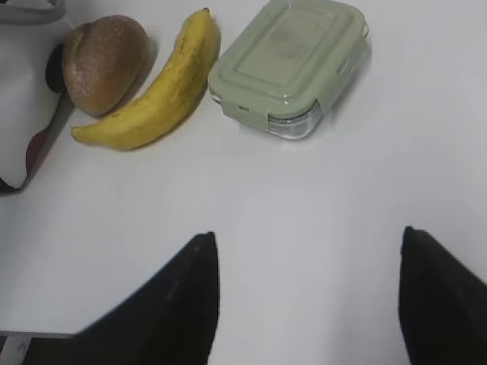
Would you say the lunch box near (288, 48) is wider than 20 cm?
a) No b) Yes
a)
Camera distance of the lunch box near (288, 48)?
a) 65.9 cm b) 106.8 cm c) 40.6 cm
c)
